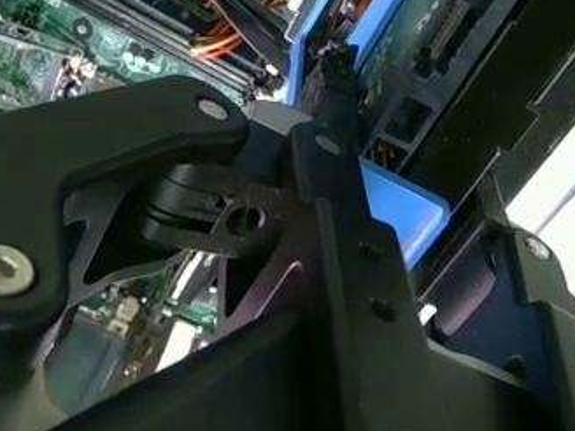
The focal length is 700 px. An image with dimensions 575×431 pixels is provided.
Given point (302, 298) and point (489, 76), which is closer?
point (302, 298)

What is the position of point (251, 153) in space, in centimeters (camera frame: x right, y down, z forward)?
(-0.6, -1.0, 11.2)

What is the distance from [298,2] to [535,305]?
6.81 inches

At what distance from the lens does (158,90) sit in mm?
106

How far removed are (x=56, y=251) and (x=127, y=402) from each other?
0.68 inches

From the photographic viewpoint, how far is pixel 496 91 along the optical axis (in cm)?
12.4

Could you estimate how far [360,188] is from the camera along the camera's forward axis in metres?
0.106

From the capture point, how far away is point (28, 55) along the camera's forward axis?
1.358ft

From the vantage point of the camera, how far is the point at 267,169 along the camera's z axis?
114mm

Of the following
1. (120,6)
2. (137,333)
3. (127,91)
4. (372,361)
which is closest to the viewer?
(372,361)

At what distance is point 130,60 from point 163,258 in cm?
31.7

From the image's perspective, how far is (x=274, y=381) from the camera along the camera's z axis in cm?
7.5

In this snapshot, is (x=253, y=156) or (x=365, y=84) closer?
(x=253, y=156)

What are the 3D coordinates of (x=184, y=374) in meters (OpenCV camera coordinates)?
(-0.010, 0.016, 0.072)

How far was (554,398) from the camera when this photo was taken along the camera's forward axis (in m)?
0.084

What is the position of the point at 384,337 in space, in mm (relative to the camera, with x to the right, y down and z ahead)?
(11, 14, 78)

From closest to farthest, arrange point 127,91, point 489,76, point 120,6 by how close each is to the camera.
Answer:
1. point 127,91
2. point 489,76
3. point 120,6

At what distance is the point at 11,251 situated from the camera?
2.77 inches

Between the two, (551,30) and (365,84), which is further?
(365,84)

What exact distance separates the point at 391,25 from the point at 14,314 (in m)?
0.100

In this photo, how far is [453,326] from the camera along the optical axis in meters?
0.131

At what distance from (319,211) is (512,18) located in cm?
5.4

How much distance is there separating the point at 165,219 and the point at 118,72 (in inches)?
13.02
